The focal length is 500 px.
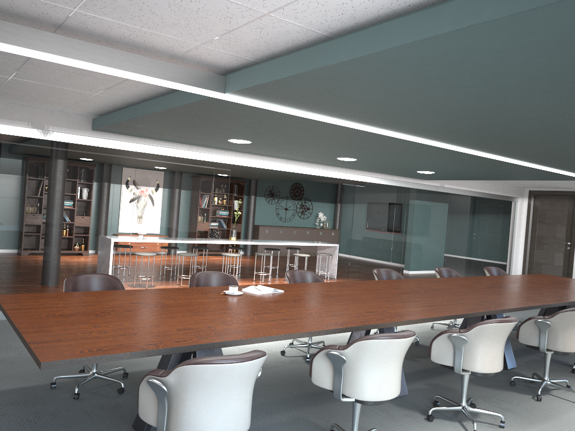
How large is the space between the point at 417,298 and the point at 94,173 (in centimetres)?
371

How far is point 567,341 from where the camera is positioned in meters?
3.88

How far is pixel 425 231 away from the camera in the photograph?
29.8ft

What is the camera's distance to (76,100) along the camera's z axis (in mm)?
4578

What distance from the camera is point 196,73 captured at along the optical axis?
2956 millimetres

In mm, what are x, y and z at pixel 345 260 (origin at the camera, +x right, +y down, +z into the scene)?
(926, 720, 7937)

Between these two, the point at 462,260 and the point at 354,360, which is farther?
the point at 462,260

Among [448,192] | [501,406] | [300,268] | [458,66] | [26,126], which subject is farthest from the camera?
[300,268]

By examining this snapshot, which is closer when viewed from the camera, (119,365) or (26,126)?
(119,365)

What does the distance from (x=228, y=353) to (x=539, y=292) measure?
10.4ft

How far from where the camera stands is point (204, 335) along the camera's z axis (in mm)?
2423

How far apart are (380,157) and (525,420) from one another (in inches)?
128

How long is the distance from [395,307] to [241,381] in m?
1.84

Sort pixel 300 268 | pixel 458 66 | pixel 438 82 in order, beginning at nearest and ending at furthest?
1. pixel 458 66
2. pixel 438 82
3. pixel 300 268

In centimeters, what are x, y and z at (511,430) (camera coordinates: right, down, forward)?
(149, 143, 331)

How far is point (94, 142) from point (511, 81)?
4481 mm

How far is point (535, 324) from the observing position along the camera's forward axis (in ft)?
13.0

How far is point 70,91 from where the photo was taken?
13.7 ft

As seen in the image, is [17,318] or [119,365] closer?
[17,318]

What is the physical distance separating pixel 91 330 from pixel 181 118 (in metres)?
2.24

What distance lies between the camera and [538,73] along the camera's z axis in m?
2.19

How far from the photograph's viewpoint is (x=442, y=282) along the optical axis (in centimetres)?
518

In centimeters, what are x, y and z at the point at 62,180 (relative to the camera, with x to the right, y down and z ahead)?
(-241, -38, 533)
